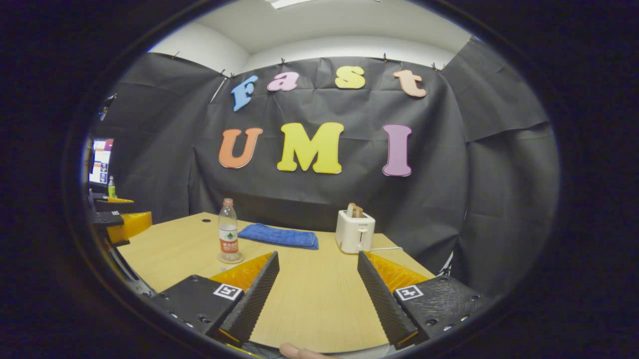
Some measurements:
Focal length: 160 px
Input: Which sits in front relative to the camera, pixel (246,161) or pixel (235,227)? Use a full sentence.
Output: From the camera's viewpoint, the closer of pixel (246,161) and pixel (235,227) is pixel (235,227).
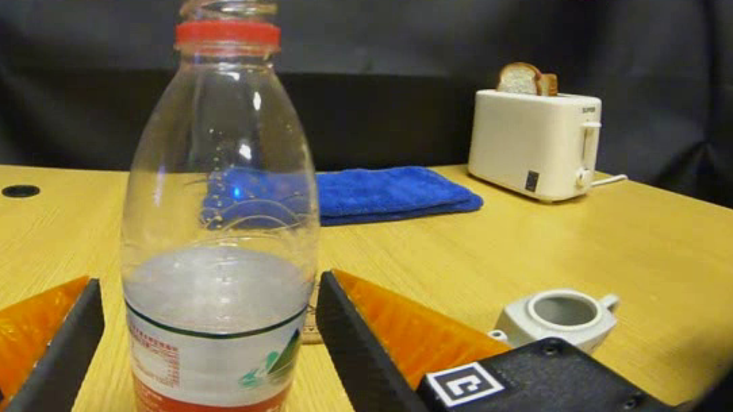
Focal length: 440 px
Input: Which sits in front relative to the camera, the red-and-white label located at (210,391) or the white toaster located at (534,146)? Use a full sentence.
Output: From the camera's viewpoint, the closer of the red-and-white label located at (210,391) and the white toaster located at (534,146) is the red-and-white label.
